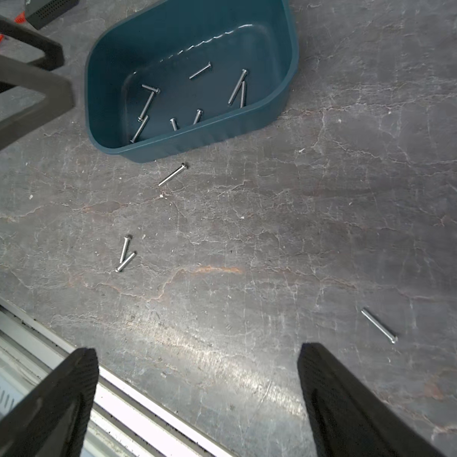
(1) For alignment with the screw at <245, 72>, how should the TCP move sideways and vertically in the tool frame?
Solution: Shift it 0.05 meters right and 0.10 meters up.
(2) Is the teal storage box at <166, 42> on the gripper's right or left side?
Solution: Confirmed: left.
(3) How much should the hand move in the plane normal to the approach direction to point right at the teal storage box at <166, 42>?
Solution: Go 0.05 meters left and 0.14 meters up.
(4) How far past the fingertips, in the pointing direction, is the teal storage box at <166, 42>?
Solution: Estimated 0.34 meters.
